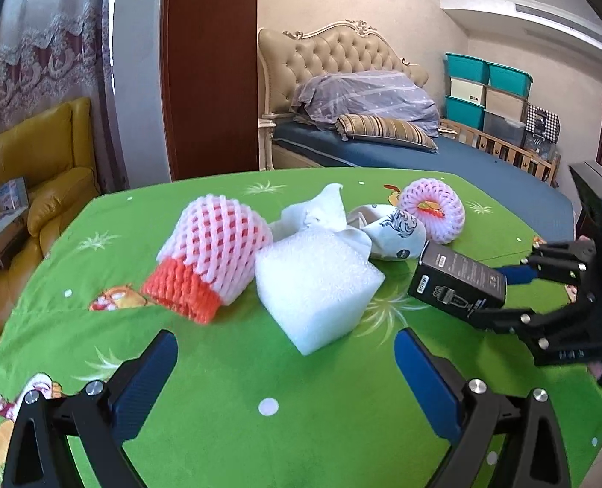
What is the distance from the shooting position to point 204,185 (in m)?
0.409

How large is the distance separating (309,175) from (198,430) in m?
0.404

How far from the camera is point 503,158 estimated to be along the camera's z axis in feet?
7.684

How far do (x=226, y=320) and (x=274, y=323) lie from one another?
0.037 m

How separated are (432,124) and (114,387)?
243.3 centimetres

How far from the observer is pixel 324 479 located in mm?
98

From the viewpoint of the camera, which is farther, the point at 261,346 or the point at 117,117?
the point at 117,117

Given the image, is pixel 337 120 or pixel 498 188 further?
pixel 337 120

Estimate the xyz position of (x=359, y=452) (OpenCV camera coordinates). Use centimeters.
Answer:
(3.5, 11.6, 11.1)

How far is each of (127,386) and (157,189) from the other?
0.420 metres

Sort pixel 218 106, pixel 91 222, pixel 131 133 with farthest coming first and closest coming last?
pixel 131 133 > pixel 218 106 > pixel 91 222

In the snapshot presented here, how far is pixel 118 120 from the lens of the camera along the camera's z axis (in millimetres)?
1053

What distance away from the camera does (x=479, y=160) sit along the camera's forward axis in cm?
141.5

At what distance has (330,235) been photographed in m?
0.189

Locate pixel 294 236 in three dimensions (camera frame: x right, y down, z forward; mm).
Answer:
(-5, -5, 187)

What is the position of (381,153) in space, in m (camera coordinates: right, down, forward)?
(0.385, -0.432, 1.164)

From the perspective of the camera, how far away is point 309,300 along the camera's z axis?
0.150m

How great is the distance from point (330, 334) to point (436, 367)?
96mm

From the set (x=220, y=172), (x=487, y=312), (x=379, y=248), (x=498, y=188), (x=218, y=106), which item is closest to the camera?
(x=487, y=312)

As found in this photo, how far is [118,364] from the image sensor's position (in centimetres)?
14.6

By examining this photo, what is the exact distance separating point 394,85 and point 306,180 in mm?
1824

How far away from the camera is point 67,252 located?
0.254m

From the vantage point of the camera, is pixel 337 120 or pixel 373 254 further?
pixel 337 120
